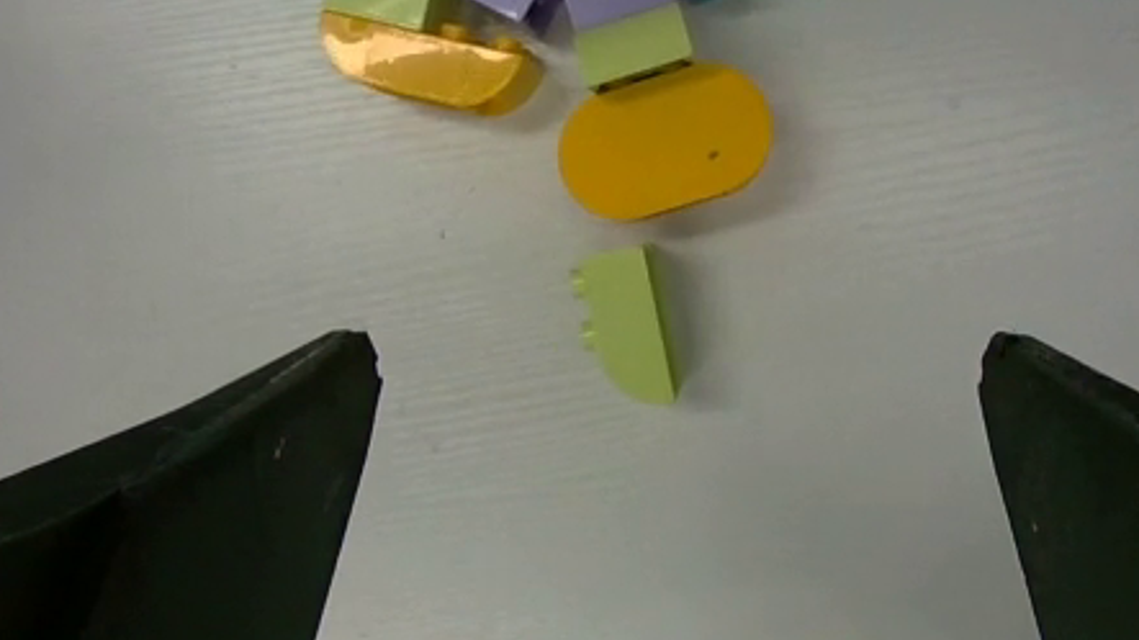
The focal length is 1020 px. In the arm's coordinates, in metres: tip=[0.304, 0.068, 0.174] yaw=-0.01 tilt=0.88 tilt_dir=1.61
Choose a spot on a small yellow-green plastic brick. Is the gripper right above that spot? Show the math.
Small yellow-green plastic brick: pixel (615, 281)
Where the gripper would land: (718, 290)
Gap right in the image ≈ -0.028 m
Gap up in the image ≈ 0.004 m
Image right, in the arm's axes = (cos(yaw), sin(yaw)) = (cos(-0.01), sin(-0.01)) = (1.000, -0.010)
Image up, in the arm's axes = (-sin(yaw), cos(yaw)) = (0.010, 1.000)
Move = gap right · image right + gap up · image up = -0.028 · (1.000, -0.010) + 0.004 · (0.010, 1.000) = (-0.028, 0.004) m
New position = tip + move = (0.304, 0.068) + (-0.028, 0.004) = (0.276, 0.072) m
Distance to move = √((-0.028)² + 0.004²) = 0.028 m
Lined up (within 0.02 m)? 0.028 ≥ 0.02, so no
